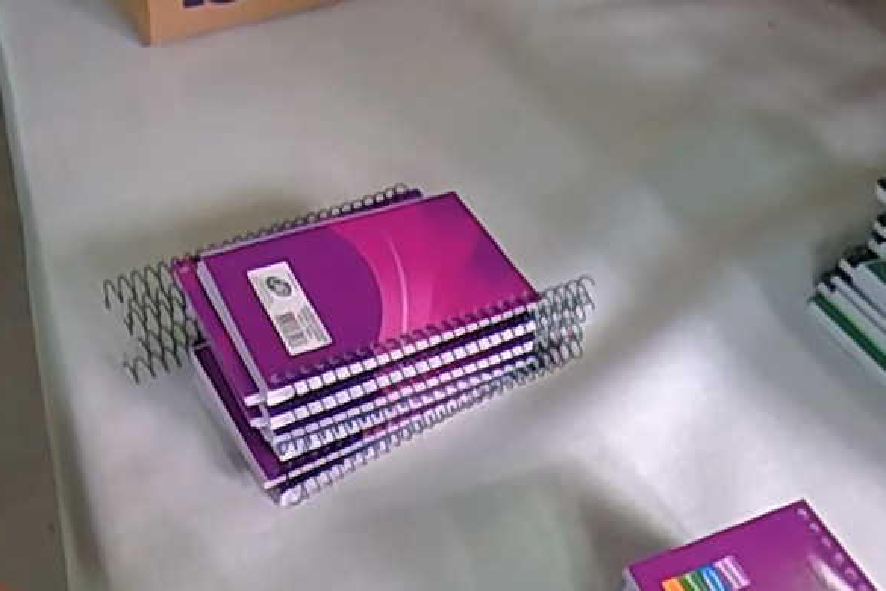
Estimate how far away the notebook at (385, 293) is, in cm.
40.7
